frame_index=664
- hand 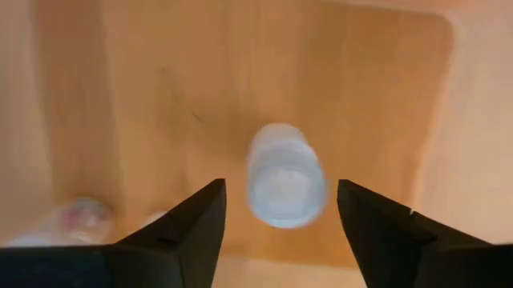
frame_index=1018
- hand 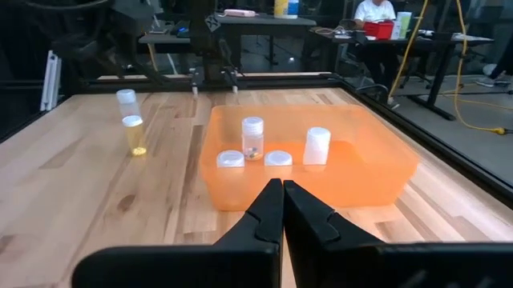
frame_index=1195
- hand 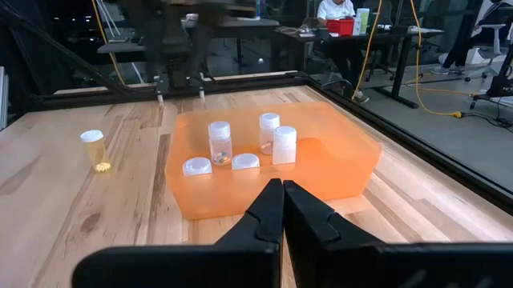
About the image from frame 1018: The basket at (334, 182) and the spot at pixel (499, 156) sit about 104.2 in from each other.
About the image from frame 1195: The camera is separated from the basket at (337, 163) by 11.7 in.
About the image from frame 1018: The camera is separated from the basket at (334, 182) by 11.7 in.
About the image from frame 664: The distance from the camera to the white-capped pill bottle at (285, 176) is 4.0 in.
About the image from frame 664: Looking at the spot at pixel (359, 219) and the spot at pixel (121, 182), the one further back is the spot at pixel (121, 182).
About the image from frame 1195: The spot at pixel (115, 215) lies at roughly 12.3 in from the camera.
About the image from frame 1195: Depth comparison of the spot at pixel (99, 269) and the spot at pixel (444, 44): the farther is the spot at pixel (444, 44).
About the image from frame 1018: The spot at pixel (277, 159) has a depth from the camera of 11.9 in.
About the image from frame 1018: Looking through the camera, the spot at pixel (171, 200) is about 12.9 in away.
